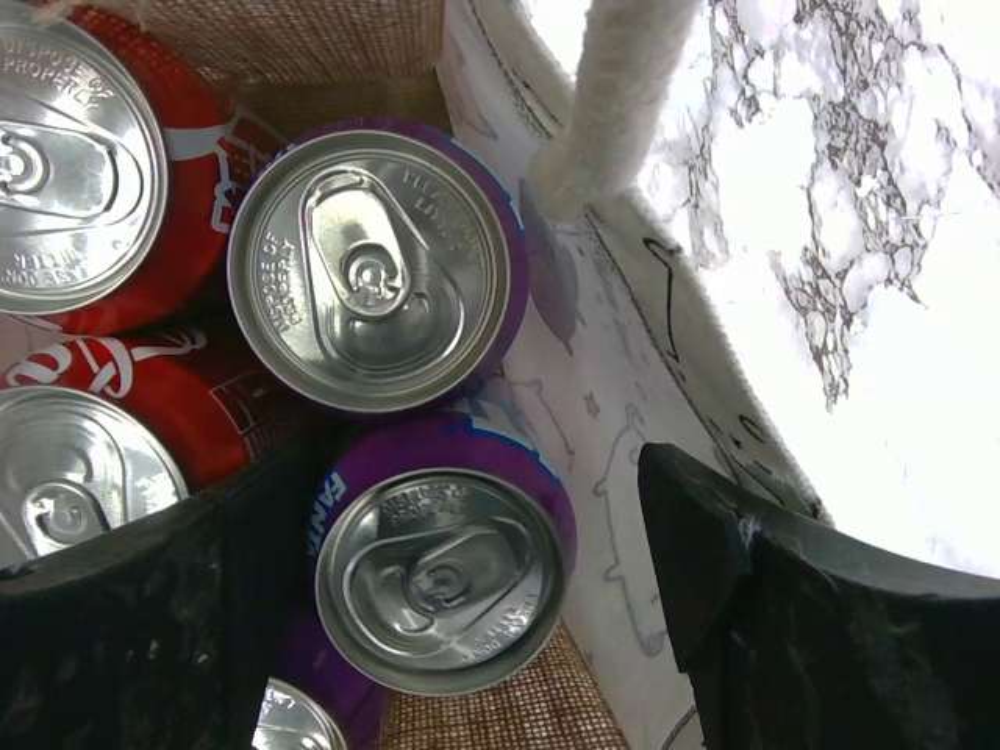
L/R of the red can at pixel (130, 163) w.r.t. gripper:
left
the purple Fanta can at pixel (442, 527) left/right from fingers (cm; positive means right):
-0.6
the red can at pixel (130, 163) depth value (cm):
11.1
